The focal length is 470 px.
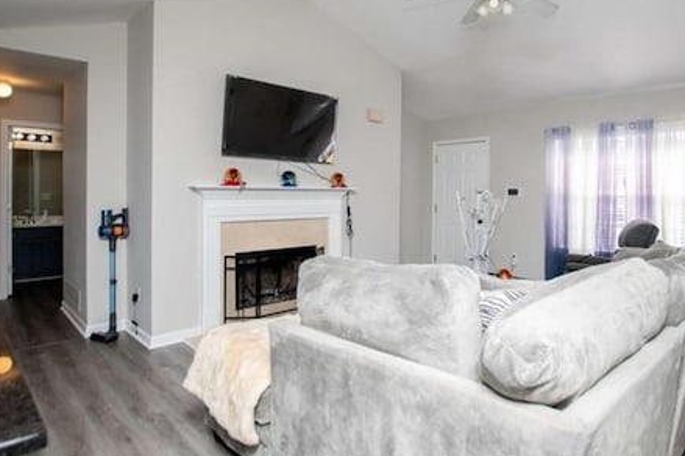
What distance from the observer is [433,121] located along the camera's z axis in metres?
7.09

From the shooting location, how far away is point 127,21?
170 inches

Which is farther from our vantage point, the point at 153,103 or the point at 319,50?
the point at 319,50

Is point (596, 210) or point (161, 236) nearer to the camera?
point (161, 236)

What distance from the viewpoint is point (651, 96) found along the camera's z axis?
4703 millimetres

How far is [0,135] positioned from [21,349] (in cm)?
266

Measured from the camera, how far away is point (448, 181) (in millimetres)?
6945

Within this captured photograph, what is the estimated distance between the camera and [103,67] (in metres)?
4.33

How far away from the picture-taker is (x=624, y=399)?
117cm

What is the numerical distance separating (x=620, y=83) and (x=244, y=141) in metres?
3.95

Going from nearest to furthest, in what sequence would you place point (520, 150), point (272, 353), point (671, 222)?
point (272, 353) < point (671, 222) < point (520, 150)

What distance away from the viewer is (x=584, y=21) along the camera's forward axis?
152 inches

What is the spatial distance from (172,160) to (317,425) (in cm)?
288

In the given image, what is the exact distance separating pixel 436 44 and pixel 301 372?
4121mm

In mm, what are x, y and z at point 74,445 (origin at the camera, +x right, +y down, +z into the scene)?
(-1242, 1017, 2494)

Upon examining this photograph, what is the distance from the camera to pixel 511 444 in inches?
43.6

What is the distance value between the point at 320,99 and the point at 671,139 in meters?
3.68

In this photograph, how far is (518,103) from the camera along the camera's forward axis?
5.87 metres

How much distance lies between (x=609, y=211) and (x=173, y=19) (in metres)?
4.72

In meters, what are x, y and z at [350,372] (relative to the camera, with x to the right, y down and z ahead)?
(0.03, 0.45, 1.54)

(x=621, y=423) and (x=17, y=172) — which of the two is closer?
(x=621, y=423)

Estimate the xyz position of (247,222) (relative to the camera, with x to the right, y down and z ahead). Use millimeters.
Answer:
(-823, -58, 4383)

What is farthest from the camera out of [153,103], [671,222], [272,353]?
[671,222]
